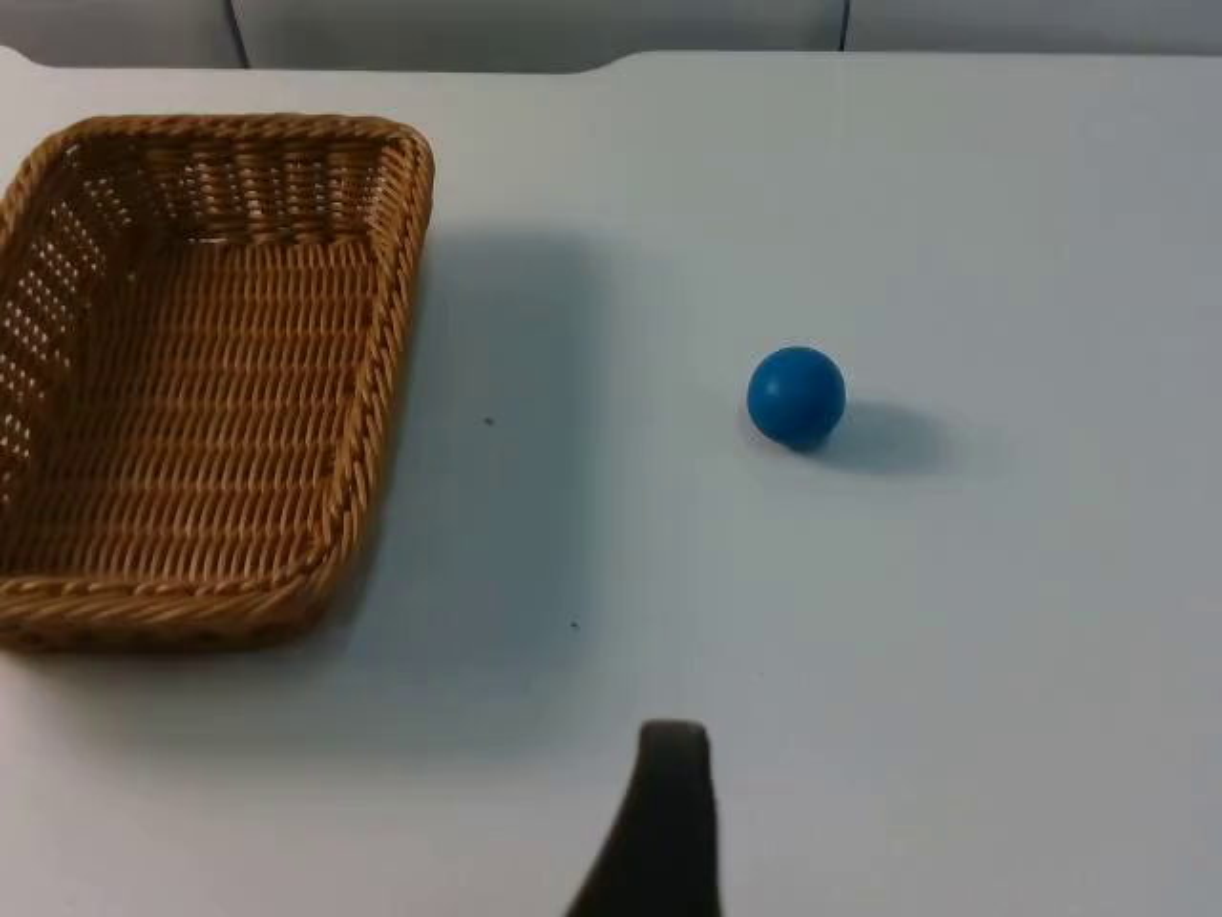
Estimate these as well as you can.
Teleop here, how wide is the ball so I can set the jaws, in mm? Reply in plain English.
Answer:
The physical width of the ball comes out to 44 millimeters.
